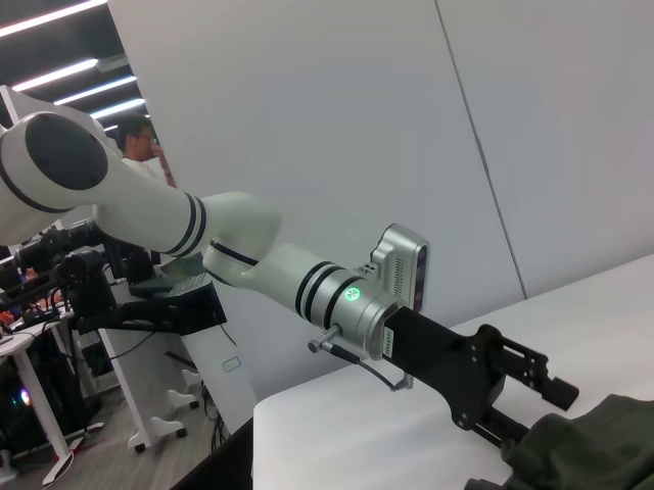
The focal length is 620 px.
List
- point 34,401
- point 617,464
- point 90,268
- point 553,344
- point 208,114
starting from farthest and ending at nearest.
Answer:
point 34,401, point 90,268, point 208,114, point 553,344, point 617,464

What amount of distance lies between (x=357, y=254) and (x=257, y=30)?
31.9cm

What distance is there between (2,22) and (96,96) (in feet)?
4.69

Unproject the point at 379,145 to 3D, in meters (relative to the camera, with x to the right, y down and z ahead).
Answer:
(0.062, -0.137, 0.829)

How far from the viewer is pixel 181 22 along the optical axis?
0.79 meters

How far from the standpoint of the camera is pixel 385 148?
830 millimetres

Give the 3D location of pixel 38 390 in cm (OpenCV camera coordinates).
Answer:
(-157.5, 76.6, 334.3)

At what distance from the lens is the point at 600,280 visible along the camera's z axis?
83.4 cm

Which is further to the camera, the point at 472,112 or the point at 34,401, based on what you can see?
the point at 34,401

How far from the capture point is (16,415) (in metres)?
3.42

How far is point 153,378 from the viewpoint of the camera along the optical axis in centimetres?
338.8

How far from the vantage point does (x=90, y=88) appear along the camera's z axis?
495.6 cm

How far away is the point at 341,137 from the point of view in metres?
0.82

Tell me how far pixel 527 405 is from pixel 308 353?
35.7 cm

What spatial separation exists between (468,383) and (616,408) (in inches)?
4.81

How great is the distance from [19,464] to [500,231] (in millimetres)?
3469

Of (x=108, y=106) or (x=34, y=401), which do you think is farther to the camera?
(x=108, y=106)

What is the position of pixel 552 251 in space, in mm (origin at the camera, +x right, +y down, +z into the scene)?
(307, 6, 872)

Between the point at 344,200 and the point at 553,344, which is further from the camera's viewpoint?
the point at 344,200

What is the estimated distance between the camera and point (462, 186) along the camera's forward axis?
2.784 feet

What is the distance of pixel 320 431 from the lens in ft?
2.12

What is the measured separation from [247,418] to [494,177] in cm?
113.6

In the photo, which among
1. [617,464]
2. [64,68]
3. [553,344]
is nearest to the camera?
[617,464]
